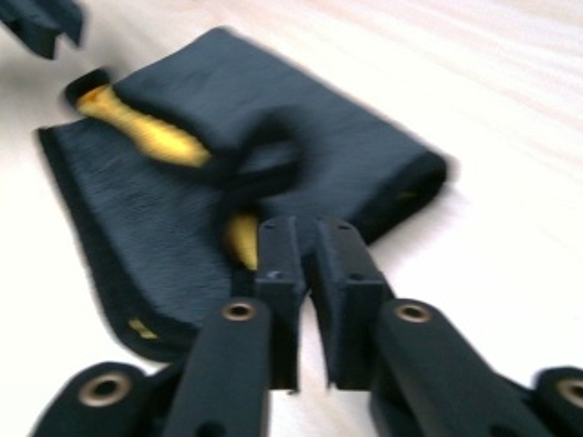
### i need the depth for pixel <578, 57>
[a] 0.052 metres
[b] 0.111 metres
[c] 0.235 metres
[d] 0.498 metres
c

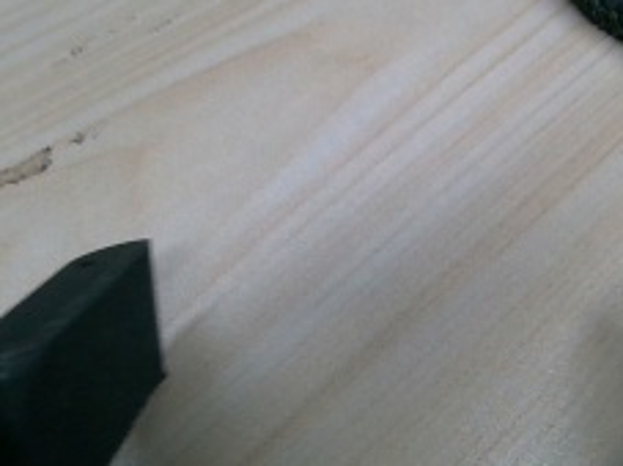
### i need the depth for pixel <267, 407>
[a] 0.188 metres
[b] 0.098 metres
b

